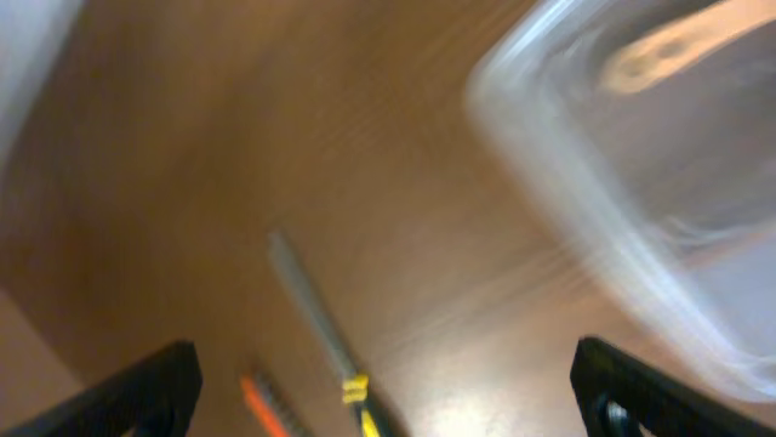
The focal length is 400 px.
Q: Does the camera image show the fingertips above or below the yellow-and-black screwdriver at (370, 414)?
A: Above.
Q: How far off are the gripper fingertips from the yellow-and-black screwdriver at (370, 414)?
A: Roughly 316 mm.
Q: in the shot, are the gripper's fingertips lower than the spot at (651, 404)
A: No.
